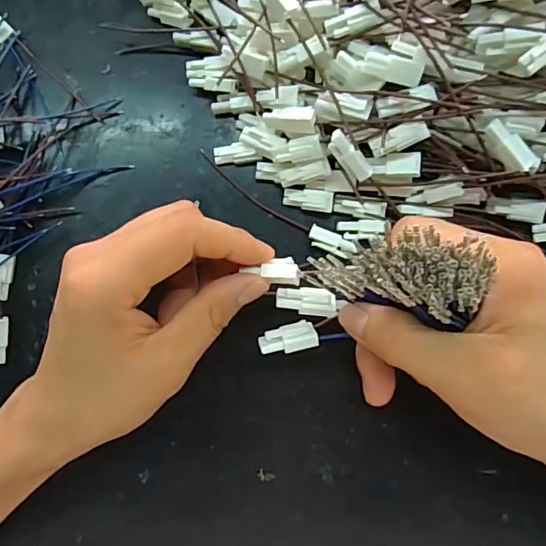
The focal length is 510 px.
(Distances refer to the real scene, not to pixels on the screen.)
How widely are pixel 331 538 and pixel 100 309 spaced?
0.567 ft

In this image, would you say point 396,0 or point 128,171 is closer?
point 396,0

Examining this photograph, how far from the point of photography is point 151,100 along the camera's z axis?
269 millimetres

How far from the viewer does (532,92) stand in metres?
0.24

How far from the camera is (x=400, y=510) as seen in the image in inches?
10.53

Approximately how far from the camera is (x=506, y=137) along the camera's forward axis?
0.23 metres

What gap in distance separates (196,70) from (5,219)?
127 mm

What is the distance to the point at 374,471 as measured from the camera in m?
0.27

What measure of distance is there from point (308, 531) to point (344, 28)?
0.24 meters

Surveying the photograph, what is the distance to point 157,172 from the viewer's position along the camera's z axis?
26.8 centimetres

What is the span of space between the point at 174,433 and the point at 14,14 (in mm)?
247

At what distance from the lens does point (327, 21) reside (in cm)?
23.6

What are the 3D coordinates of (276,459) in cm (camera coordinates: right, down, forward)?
(-0.1, 9.4, 26.8)

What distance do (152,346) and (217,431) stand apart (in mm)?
89

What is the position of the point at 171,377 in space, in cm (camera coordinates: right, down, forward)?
(-4.3, 4.2, 20.7)

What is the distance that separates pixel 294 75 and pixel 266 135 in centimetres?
3.1

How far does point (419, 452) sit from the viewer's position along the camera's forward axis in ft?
0.87

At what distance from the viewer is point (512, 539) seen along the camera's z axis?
0.27m

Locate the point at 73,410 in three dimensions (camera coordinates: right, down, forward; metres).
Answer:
(-0.078, 0.052, 0.193)

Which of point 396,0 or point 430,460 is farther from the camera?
point 430,460
